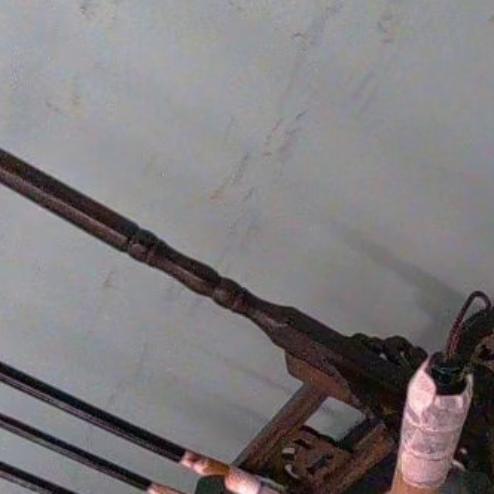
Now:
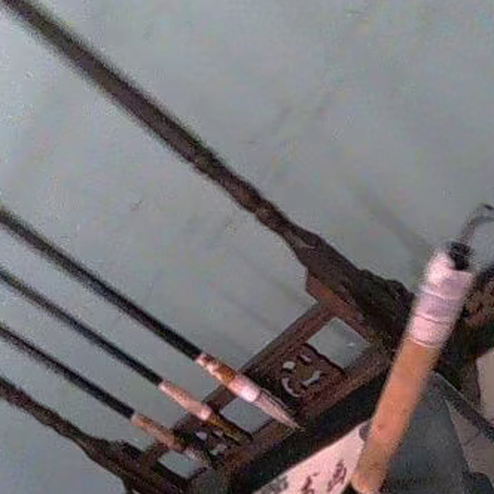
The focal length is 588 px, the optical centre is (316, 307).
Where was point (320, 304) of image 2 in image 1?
[308, 386]
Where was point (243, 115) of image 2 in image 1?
[199, 169]
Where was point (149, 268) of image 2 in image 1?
[134, 343]
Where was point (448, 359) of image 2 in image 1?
[471, 426]
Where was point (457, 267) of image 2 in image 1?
[445, 391]
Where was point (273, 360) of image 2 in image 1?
[268, 449]
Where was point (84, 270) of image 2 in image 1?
[35, 382]
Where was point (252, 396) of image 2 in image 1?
[251, 492]
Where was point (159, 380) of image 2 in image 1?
[148, 484]
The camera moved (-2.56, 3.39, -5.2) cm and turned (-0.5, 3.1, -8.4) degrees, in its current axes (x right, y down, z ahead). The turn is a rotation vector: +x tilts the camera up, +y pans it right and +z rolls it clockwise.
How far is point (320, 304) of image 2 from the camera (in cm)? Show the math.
Same point in image 1: (308, 386)
Lens distortion: small
With the camera's turn undone = (308, 386) rotated by (0.5, -3.1, 8.4) degrees = (265, 377)
Shift in y = 377 - 304 = 73 px
Pixels from centre = 377 - 307 = 70 px
Depth = (focal length * move down - pixels from centre * move ahead) / shift = (588 * 3.39 - 70 * (-5.2)) / 73 = (1993.32 - (-364)) / 73 = 2357.32 / 73 = 32.3 cm
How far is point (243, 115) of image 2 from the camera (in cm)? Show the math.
Same point in image 1: (199, 169)
Lens distortion: small
With the camera's turn undone = (199, 169) rotated by (0.5, -3.1, 8.4) degrees = (188, 144)
Shift in x = 188 - 243 = -55 px
Pixels from centre = 188 - 316 = -128 px
Depth = (focal length * move right - pixels from centre * move ahead) / shift = (588 * (-2.56) - (-128) * (-5.2)) / (-55) = (-1505.28 - 665.6) / (-55) = -2170.88 / (-55) = 39.5 cm
